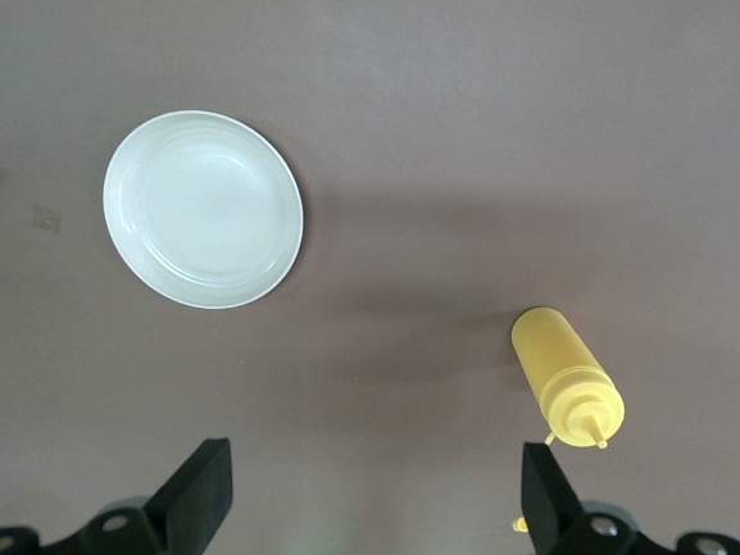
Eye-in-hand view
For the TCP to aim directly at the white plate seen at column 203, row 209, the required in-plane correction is 20.1 cm left and 8.5 cm up.
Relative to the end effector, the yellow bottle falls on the right.
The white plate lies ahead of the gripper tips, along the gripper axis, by 35.8 cm.
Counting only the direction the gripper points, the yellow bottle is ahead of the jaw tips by 23.7 cm.
